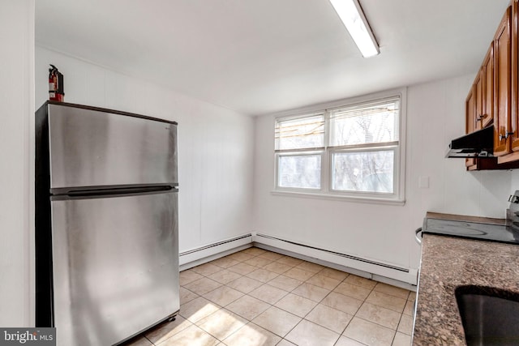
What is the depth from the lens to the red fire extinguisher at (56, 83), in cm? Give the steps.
Opposite edges: (53, 64), (53, 100)
True size across the line of sight ≈ 26.1 cm
Size in the image = 100 − 64 = 36 px
Focal length ≈ 240 px
Depth = focal length × true size ÷ size in the image = 240 × 26.1 ÷ 36 = 174.0 cm
